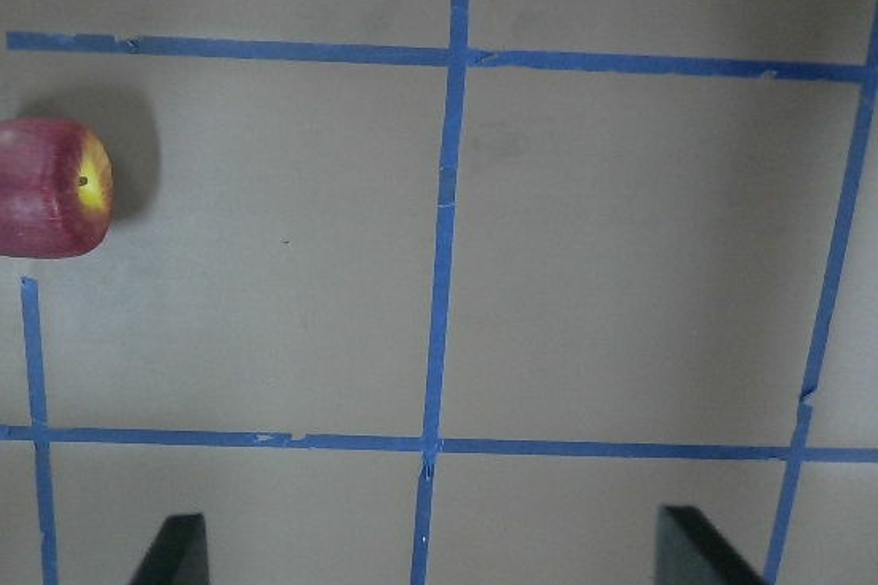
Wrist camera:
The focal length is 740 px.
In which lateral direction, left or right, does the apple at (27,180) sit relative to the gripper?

left

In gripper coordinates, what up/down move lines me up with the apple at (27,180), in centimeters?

up by 7.4

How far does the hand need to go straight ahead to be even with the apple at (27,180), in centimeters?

20.6

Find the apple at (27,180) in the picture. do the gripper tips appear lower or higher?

lower

